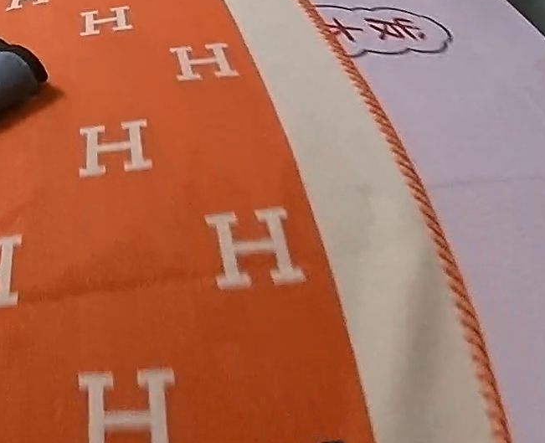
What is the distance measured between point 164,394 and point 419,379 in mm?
121

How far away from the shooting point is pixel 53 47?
38.9 centimetres

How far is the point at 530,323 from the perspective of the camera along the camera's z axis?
0.840 feet

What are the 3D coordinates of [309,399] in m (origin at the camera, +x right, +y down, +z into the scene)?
(0.019, 0.078, 0.219)

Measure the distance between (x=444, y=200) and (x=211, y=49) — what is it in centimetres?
20.7

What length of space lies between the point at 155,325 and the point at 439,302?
14.7cm

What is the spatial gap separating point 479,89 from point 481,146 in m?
0.07

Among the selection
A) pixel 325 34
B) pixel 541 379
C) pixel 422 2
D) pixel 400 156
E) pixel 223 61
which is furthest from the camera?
pixel 422 2

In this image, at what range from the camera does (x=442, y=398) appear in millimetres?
225

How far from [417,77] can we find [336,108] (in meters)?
0.09

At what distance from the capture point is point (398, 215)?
0.958ft

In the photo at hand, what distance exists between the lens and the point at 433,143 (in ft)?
1.10

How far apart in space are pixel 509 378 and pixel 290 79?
24.4 cm

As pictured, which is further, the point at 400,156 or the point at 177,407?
the point at 400,156

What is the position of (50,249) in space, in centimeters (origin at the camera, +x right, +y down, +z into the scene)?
(-11.9, 1.4, 25.9)

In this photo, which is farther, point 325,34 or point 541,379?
point 325,34

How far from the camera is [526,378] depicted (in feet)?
0.77

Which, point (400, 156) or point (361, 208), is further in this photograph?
point (400, 156)

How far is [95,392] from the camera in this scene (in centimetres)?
21.1

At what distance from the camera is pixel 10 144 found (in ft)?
1.02

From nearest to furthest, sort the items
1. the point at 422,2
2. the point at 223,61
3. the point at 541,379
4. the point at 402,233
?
the point at 541,379 < the point at 402,233 < the point at 223,61 < the point at 422,2

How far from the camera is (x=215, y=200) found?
288 millimetres

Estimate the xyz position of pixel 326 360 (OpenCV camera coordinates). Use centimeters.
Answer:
(2.7, 6.3, 23.3)
